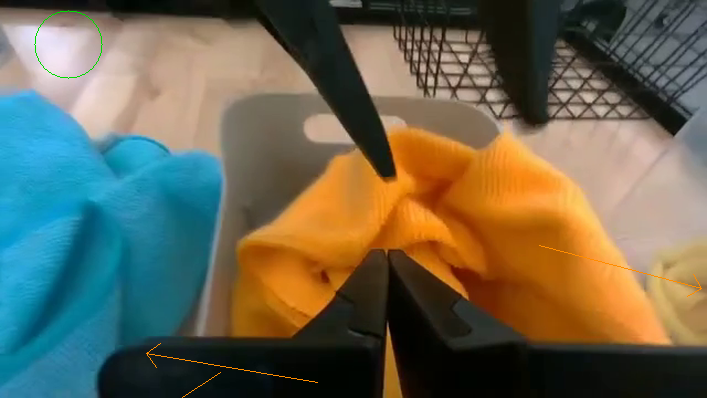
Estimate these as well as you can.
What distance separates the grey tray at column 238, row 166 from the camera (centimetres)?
Depth: 17.5 cm.
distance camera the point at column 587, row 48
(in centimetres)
Somewhere near 44.0 cm.
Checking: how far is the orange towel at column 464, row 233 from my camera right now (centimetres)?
Roughly 14.1 cm.
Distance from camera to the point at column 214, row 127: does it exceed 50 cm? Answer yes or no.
No.
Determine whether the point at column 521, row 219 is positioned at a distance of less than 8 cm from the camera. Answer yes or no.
No.
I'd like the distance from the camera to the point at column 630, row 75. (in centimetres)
38.9 cm, roughly.
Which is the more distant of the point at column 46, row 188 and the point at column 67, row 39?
The point at column 67, row 39 is the farther one.
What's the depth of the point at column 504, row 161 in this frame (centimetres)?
Somewhere near 13.3 cm.
